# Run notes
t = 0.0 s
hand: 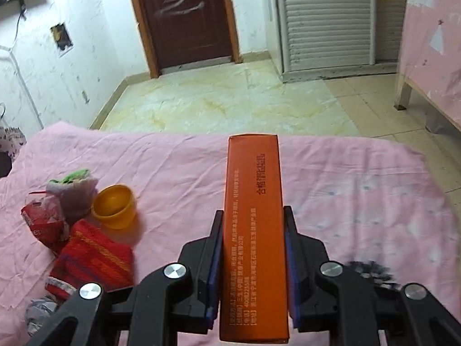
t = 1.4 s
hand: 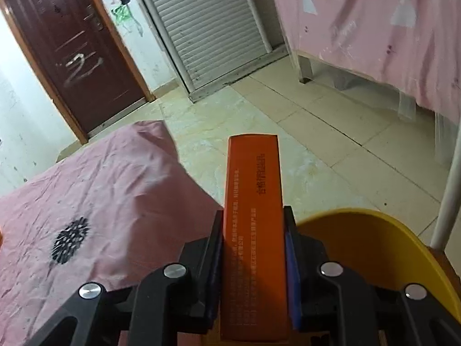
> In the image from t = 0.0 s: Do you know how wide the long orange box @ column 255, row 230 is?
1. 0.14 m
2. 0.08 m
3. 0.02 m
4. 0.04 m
3. 0.02 m
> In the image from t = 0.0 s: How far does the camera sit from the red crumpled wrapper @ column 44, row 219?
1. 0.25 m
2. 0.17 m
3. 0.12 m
2. 0.17 m
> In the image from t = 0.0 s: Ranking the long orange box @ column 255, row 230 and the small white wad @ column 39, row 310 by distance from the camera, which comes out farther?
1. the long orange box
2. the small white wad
2. the small white wad
